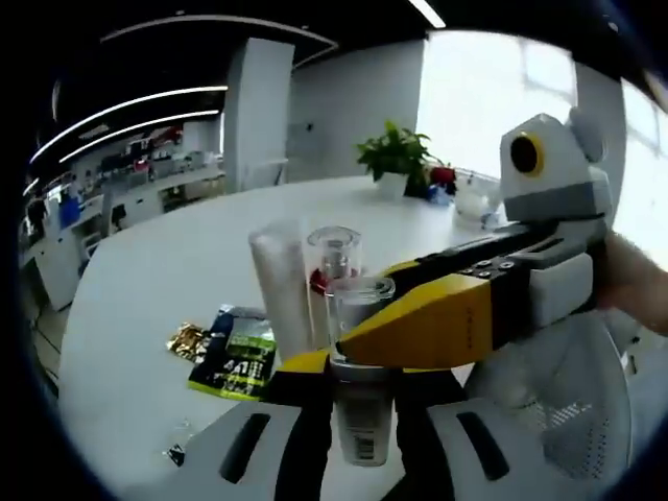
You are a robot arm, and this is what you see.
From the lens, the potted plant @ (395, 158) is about 885 mm away.
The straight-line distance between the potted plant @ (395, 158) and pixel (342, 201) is 301 mm.
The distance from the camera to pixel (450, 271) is 106 mm.
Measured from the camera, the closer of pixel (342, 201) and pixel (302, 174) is pixel (342, 201).
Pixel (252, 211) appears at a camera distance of 745 mm.
